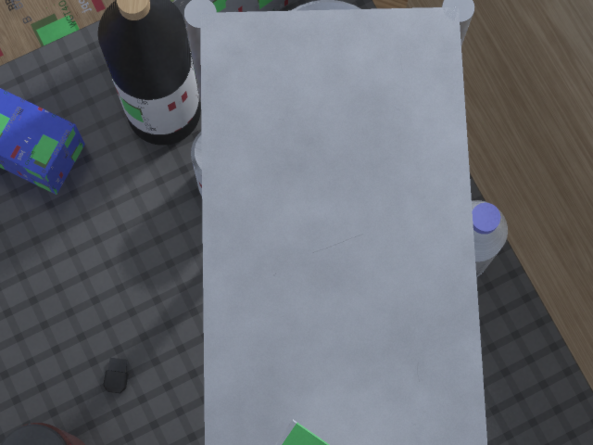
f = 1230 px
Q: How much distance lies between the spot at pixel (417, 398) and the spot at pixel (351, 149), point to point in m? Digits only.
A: 0.16
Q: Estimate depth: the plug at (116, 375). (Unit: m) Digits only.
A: 1.36
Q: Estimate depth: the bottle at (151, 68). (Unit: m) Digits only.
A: 1.21
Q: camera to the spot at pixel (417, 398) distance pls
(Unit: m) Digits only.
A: 0.73
